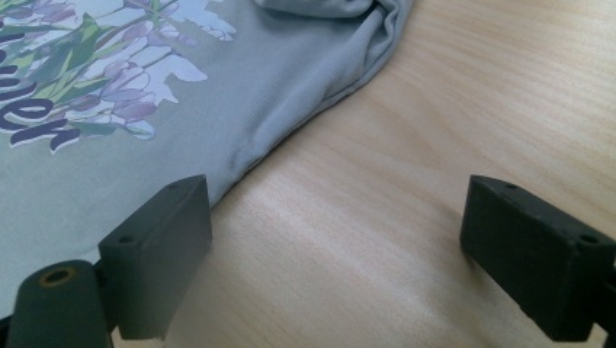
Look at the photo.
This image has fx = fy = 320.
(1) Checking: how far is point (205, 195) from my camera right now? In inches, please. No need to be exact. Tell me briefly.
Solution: Its depth is about 3 inches.
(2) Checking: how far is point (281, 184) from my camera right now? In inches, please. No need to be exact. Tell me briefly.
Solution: Its depth is about 4 inches.
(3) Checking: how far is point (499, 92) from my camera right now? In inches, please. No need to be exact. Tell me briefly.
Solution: Its depth is about 5 inches.
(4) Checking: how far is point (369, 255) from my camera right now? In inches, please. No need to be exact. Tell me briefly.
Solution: Its depth is about 4 inches.
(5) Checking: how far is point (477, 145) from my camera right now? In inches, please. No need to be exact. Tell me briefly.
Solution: Its depth is about 5 inches.
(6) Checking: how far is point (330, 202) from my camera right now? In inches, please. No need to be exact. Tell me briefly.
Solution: Its depth is about 4 inches.
